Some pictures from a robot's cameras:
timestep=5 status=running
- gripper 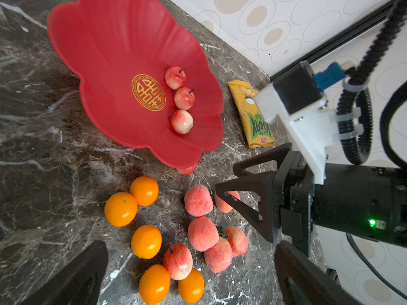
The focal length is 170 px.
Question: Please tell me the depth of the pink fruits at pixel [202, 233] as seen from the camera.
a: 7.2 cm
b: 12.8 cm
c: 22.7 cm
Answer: c

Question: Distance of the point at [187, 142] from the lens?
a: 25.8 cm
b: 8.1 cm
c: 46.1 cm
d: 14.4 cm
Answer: a

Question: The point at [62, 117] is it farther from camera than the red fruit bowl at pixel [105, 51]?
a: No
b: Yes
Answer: a

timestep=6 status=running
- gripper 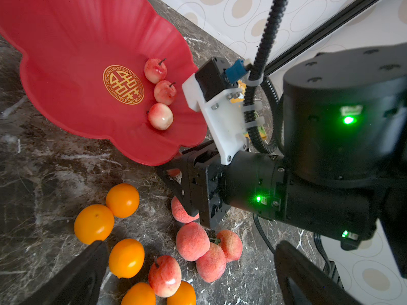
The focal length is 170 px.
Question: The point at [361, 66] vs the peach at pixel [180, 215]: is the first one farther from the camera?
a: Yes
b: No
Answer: b

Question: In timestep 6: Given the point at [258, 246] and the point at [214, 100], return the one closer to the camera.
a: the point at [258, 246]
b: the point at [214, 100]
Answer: b

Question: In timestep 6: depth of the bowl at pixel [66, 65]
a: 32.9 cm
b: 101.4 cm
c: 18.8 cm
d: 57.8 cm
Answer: c

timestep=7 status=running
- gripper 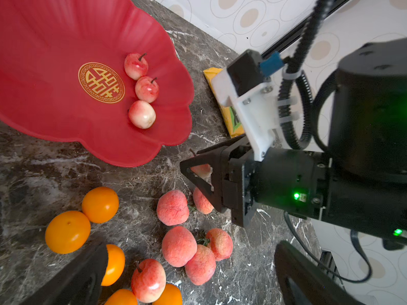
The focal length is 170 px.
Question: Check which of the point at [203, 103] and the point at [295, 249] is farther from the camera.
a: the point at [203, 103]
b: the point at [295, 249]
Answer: a

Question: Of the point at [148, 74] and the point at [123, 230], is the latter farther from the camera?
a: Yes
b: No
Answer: b

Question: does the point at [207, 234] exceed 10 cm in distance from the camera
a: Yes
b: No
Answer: a

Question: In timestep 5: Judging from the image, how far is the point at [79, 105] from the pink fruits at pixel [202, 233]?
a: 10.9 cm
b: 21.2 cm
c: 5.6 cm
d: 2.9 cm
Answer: b

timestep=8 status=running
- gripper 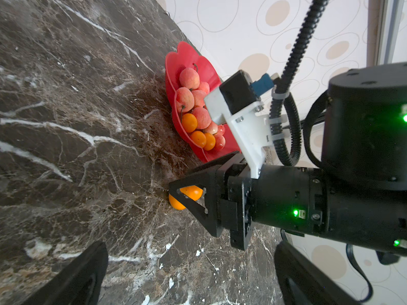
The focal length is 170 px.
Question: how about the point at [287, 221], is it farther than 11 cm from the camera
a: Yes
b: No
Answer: a

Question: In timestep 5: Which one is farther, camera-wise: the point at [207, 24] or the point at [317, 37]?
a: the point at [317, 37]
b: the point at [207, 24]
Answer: a

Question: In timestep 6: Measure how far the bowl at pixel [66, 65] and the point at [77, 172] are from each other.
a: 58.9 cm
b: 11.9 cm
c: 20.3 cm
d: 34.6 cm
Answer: b

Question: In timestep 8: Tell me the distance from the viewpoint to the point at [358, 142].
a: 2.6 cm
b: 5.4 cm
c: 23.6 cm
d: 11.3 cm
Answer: d

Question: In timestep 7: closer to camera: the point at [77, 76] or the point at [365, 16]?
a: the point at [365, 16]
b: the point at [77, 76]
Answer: b

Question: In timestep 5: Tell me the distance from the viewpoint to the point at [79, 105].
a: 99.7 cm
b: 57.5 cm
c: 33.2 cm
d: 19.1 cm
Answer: d

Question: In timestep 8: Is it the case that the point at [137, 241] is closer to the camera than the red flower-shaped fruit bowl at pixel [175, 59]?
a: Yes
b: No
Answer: a

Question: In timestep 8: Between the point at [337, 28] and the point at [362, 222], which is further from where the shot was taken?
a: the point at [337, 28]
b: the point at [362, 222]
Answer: a

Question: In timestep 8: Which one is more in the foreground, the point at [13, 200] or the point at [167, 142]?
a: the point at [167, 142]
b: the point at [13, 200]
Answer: b

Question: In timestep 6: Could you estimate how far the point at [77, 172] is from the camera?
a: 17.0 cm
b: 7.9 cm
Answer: a

